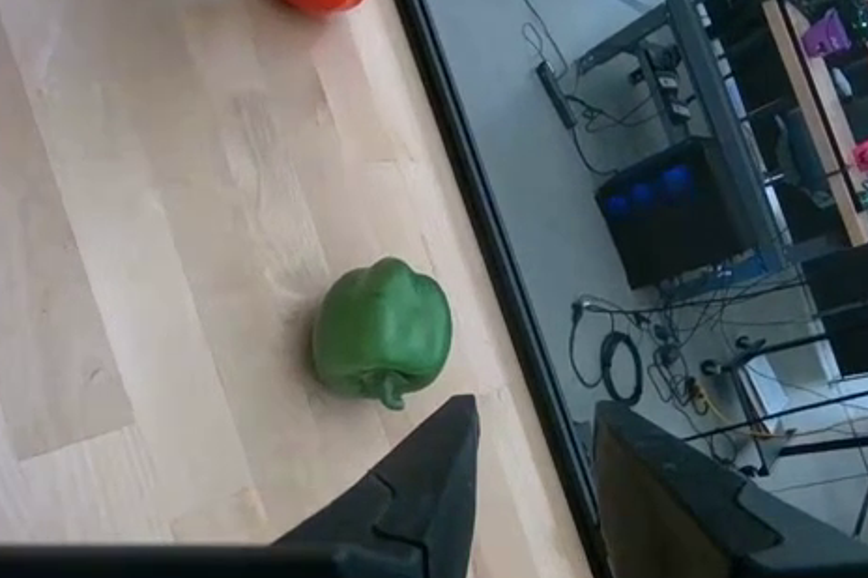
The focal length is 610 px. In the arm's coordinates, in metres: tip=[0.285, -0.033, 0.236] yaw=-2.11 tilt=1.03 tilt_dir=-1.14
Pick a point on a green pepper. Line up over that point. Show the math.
Green pepper: pixel (382, 324)
Going straight down, the gripper lands at: (134, 522)
Error right in the picture ≈ 0.087 m
Error up in the picture ≈ 0.107 m
Picture right, in the arm's axes = (cos(yaw), sin(yaw)) = (cos(-2.11), sin(-2.11)) = (-0.513, -0.858)
Picture up, in the arm's axes = (-sin(yaw), cos(yaw)) = (0.858, -0.513)
Move = error right × picture right + error up × picture up = 0.087 × (-0.513, -0.858) + 0.107 × (0.858, -0.513) = (0.047, -0.130) m
New position = tip + move = (0.285, -0.033) + (0.047, -0.130) = (0.332, -0.163) m
Length of the move = √(0.047² + (-0.130)²) = 0.138 m
Already lined up (within 0.02 m)? 0.138 ≥ 0.02, so no
